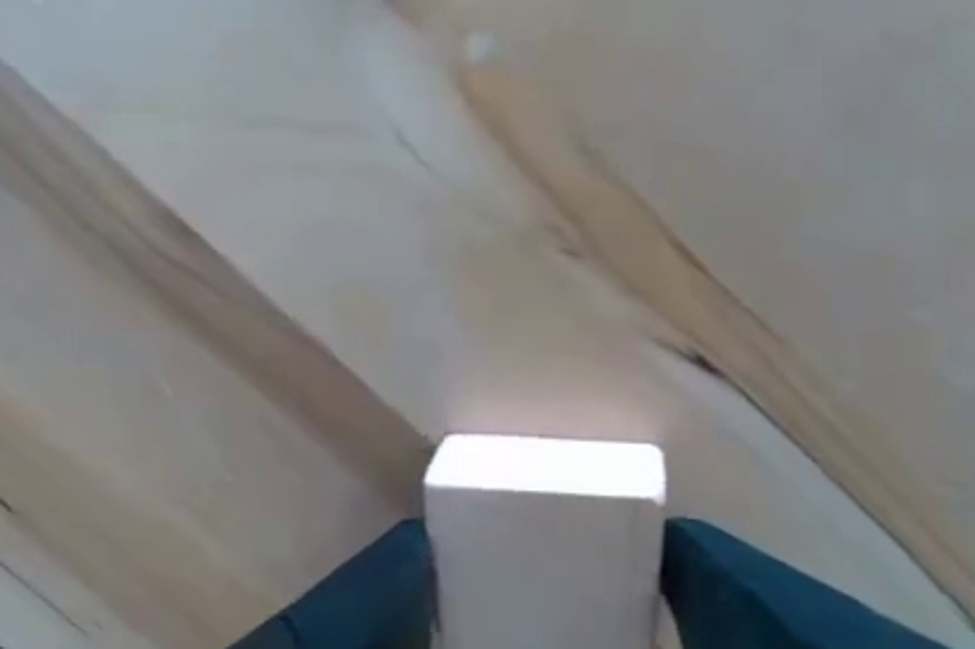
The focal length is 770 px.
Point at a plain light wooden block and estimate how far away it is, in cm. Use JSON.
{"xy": [541, 506], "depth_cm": 8.6}
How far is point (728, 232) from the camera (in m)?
0.081
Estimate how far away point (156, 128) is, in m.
0.083
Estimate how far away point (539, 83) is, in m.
0.077
